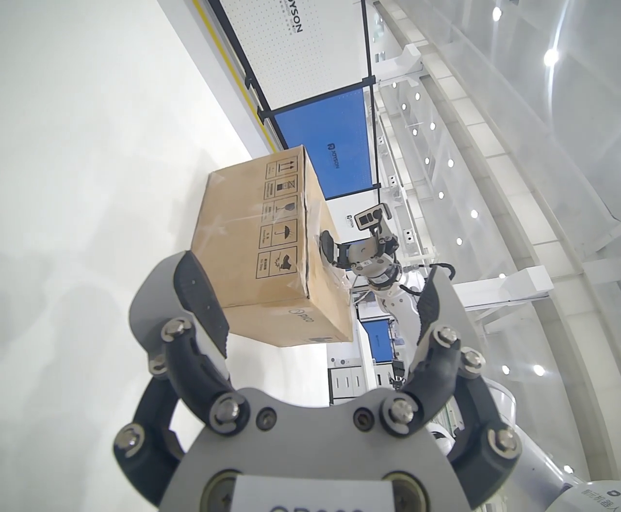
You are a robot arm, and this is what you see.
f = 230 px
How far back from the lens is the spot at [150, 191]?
25.9 centimeters
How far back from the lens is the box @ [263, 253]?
26.9 centimeters
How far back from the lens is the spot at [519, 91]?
398.7 centimeters
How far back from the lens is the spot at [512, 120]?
435.4 centimeters
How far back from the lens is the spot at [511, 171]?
463.8 centimeters
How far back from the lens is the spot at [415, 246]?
637.2 centimeters
